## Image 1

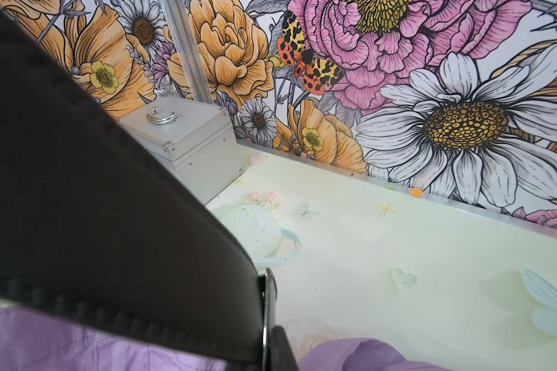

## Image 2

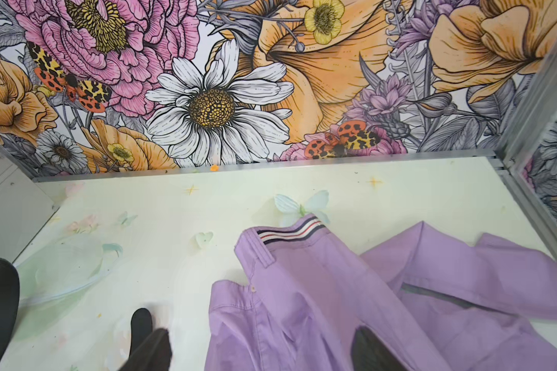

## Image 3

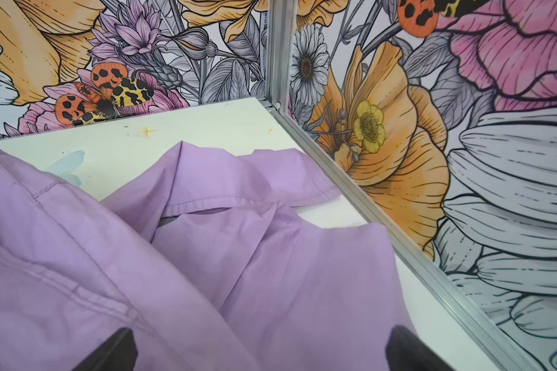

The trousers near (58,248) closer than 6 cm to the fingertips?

no

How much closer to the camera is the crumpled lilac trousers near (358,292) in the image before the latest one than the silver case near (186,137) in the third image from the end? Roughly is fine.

22 cm

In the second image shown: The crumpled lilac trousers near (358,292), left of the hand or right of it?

right

